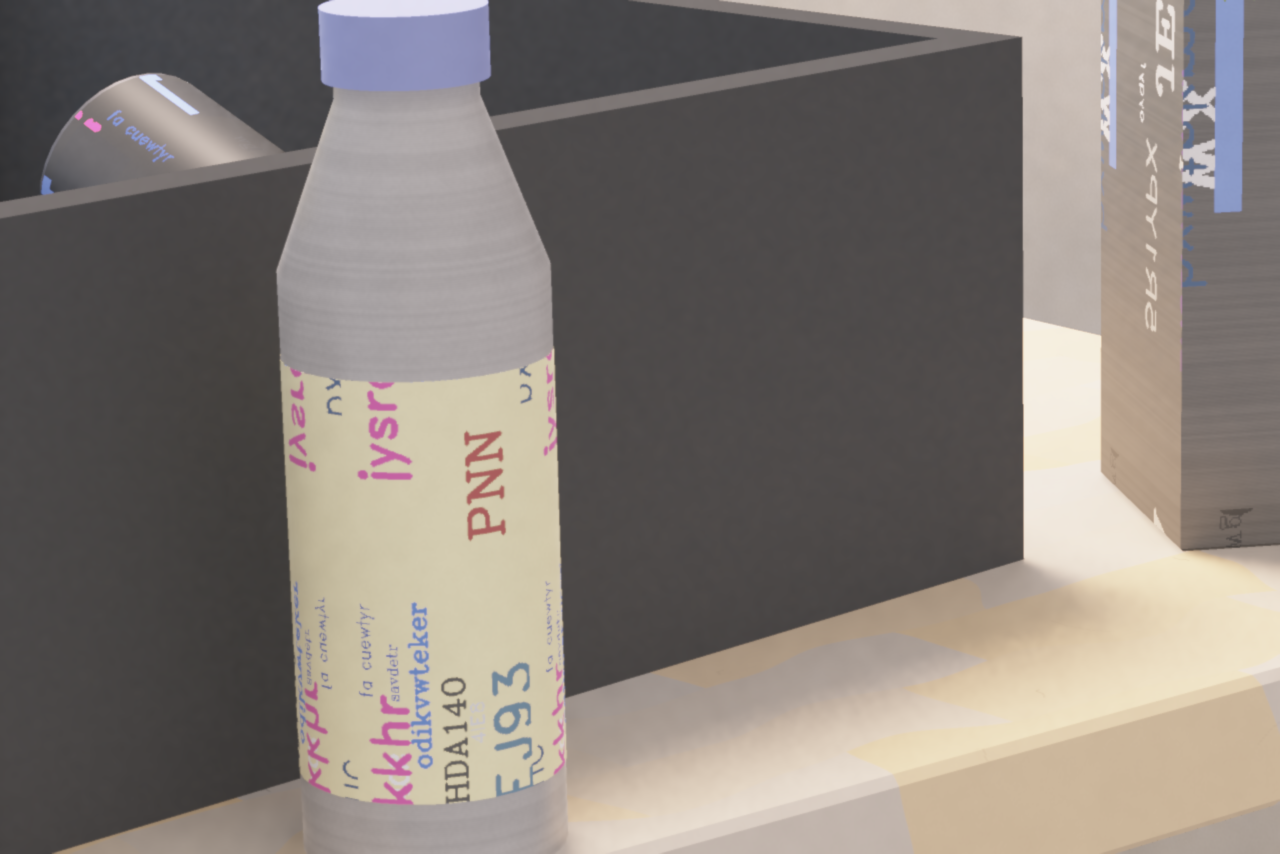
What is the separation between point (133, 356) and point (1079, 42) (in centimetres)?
58.0

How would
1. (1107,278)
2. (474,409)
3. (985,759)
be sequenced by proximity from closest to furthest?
(474,409) → (985,759) → (1107,278)

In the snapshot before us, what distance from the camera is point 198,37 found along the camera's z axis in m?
1.112

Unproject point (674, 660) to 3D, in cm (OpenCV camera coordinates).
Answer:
(0.7, 4.9, 86.7)

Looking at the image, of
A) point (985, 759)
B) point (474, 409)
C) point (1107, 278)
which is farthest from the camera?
point (1107, 278)

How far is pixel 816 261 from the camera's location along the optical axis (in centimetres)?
87.8

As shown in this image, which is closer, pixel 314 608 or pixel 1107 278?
pixel 314 608

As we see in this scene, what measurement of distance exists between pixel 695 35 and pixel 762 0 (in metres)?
0.438

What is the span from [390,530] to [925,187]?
21.3 centimetres

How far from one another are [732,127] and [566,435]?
0.075 m

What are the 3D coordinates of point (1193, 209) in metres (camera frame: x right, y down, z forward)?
(0.124, -0.049, 0.924)

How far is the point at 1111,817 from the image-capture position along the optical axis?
83.1 centimetres

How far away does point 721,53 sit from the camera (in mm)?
964

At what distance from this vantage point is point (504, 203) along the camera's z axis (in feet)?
2.386

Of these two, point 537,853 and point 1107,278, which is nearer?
point 537,853

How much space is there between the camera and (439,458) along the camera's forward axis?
724 mm

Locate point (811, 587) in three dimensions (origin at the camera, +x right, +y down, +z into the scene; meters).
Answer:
(0.037, 0.035, 0.893)

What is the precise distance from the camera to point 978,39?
0.909m

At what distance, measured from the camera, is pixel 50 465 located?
749mm

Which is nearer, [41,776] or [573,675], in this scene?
[41,776]

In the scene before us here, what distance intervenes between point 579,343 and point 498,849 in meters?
0.130

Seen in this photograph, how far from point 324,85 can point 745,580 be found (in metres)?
0.255

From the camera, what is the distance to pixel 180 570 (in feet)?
2.536
